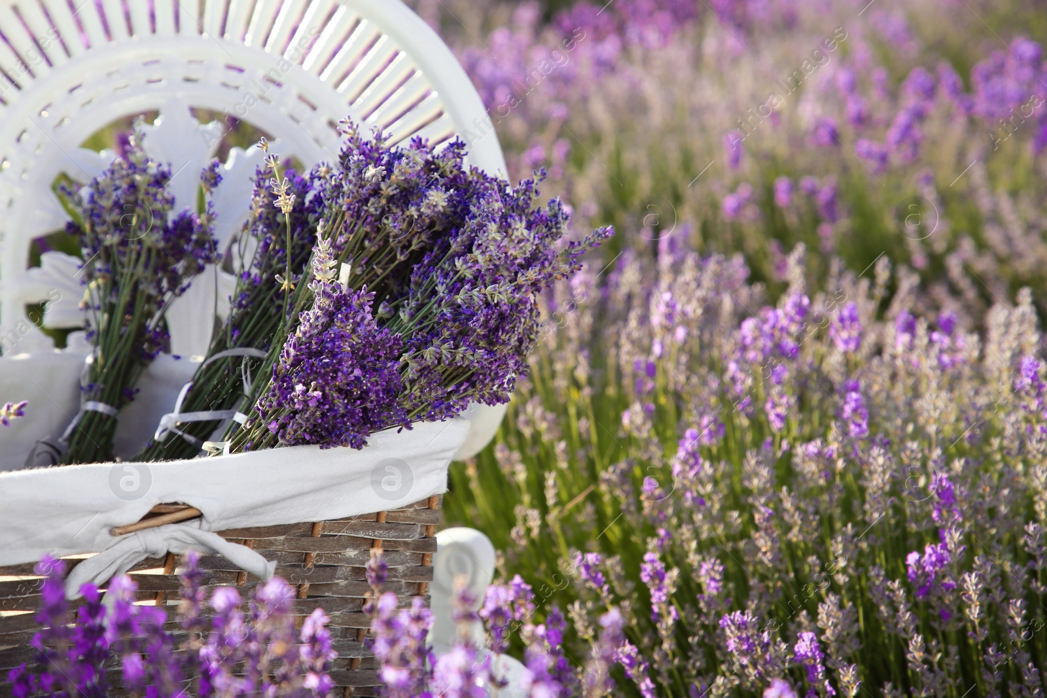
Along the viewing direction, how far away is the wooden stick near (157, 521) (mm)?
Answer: ~778 mm.
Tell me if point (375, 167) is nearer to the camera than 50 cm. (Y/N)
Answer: N.
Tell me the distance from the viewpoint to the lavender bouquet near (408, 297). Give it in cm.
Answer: ~87.7 cm.
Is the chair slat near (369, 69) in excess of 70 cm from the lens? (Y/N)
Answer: Y.
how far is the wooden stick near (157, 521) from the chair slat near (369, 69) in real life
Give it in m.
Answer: ~0.444 m.
